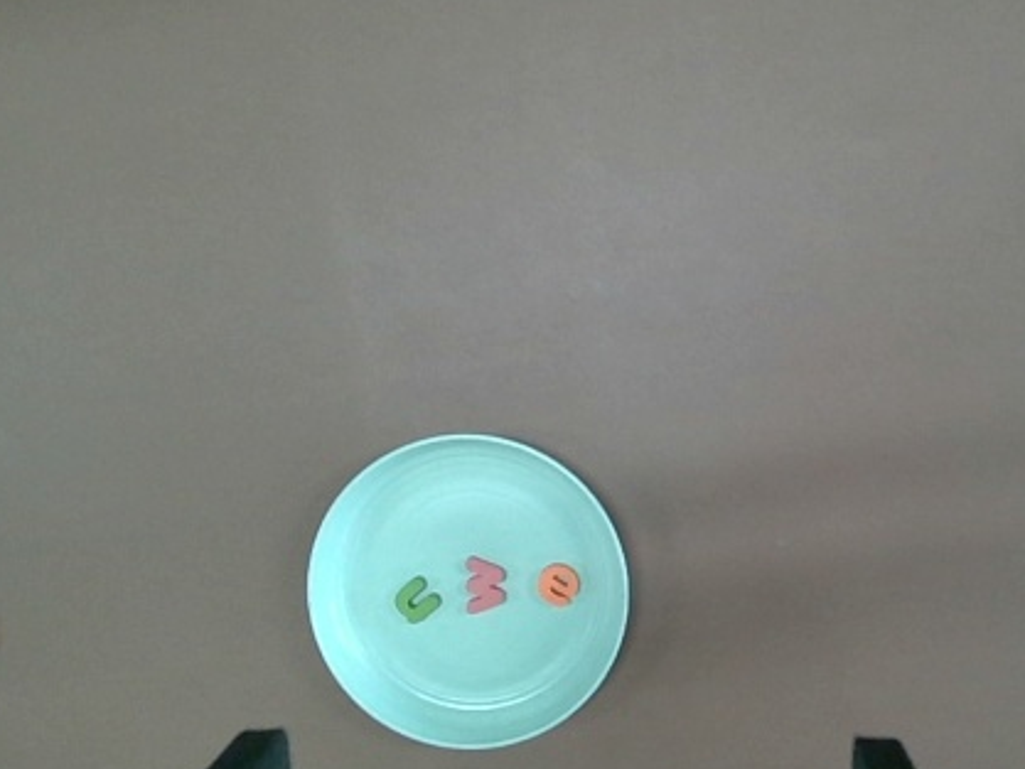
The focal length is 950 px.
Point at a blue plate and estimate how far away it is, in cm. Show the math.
Location: (470, 590)
Opposite edges: (308, 592), (628, 592)
Size in the image = 628 - 308 = 320 px
Actual size ~ 19.8 cm
Depth = focal length * actual size / size in the image = 950 * 19.8 / 320 = 58.8 cm
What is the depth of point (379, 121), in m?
0.591
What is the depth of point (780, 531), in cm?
60.6
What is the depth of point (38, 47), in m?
0.591
